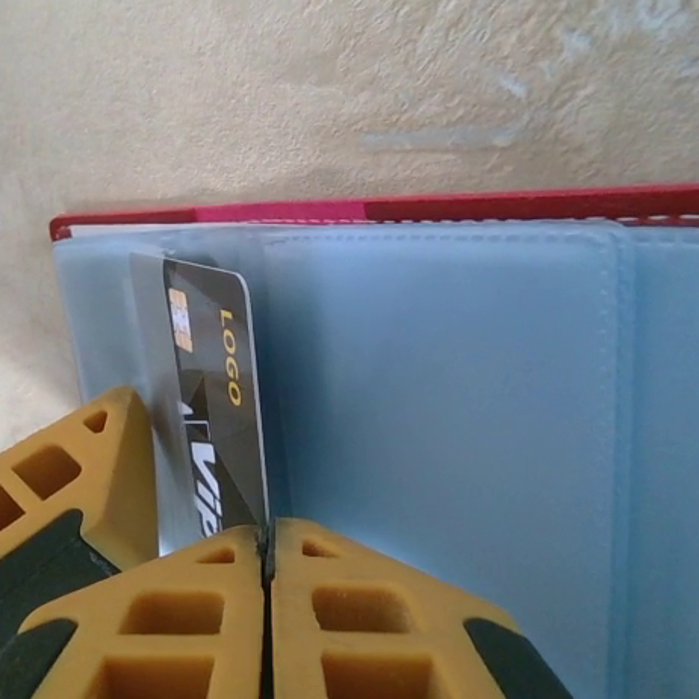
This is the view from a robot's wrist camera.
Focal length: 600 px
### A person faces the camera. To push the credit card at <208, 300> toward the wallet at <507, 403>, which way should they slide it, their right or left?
Left.

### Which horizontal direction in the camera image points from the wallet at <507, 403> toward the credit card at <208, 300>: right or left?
Left.

